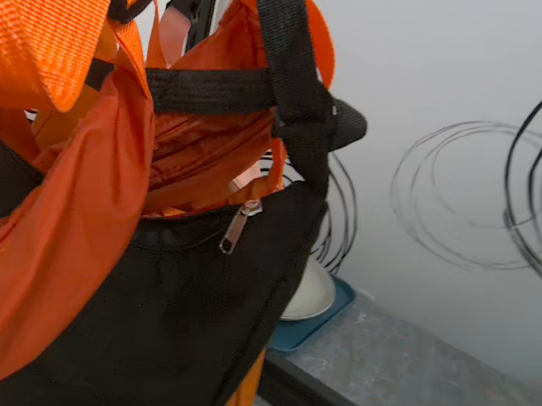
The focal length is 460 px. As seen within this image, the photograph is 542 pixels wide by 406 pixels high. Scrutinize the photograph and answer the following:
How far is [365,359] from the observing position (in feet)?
2.100

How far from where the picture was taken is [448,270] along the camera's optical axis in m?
0.766

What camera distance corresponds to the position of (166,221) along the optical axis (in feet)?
0.960

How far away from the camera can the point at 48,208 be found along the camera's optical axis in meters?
0.193

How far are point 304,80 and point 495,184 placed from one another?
0.533m

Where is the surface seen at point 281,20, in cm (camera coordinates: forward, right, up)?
(23.8, 0.3, 8.6)

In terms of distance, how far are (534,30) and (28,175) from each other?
0.628m

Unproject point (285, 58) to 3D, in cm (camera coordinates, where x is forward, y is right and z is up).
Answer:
(24.5, 0.5, 6.9)

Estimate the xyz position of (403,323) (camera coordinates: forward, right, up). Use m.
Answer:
(0.733, 0.170, -0.158)

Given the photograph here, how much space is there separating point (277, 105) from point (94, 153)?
103mm

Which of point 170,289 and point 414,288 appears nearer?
point 170,289

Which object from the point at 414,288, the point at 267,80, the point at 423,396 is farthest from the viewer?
the point at 414,288

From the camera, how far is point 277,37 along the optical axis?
0.242 m

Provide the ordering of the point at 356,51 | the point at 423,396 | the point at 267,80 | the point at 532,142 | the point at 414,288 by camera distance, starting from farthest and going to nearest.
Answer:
1. the point at 414,288
2. the point at 356,51
3. the point at 532,142
4. the point at 423,396
5. the point at 267,80

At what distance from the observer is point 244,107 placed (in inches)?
10.35

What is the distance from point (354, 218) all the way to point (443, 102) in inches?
8.04

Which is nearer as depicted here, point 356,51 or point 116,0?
point 116,0

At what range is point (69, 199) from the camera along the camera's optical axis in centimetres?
20.5

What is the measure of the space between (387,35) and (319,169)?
52.0 cm

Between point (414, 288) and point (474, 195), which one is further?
point (414, 288)

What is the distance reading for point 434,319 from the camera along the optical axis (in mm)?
792

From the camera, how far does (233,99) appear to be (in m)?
0.260

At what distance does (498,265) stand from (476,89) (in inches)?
8.76
